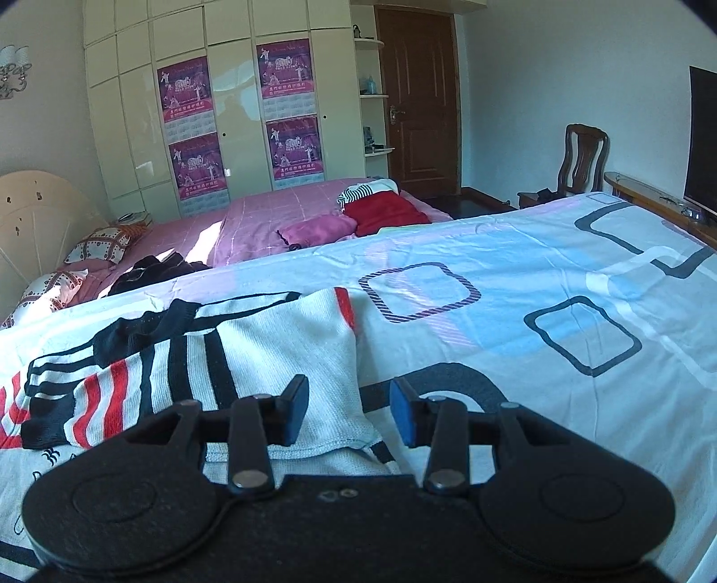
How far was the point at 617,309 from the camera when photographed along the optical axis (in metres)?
0.292

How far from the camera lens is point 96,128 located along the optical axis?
170.7 centimetres

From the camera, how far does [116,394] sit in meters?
0.247

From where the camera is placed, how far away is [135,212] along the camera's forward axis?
2.167 m

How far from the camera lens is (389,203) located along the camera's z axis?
1.305 meters

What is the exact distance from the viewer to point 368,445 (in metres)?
0.206

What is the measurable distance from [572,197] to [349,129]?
7.062 ft

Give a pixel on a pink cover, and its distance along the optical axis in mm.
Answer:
(278,215), 1459 mm

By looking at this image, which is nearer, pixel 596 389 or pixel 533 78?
pixel 596 389

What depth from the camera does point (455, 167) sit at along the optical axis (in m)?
3.242

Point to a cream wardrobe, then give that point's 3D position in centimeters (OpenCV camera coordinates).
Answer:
(233, 103), at (-85.1, -145.8, 200.2)

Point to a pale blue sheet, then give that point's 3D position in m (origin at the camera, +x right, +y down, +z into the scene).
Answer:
[516,251], at (0.231, -0.075, 0.425)

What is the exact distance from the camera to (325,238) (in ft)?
3.689

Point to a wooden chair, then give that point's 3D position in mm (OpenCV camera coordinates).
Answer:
(580, 159), at (1601, -1009, 1758)

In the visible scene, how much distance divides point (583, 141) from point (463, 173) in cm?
168.5

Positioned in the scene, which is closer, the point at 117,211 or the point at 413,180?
the point at 117,211

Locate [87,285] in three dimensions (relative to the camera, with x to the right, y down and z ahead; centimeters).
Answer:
(-113.9, -8.3, 111.5)

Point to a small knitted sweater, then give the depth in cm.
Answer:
(278, 354), 27.1 cm

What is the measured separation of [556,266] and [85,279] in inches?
62.75

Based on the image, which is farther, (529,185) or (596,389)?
(529,185)

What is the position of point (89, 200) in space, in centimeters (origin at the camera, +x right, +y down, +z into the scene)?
(-176.5, -70.8, 166.5)

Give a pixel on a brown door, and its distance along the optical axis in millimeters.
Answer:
(421, 94), 2733 millimeters

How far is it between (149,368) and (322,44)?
8.473 ft
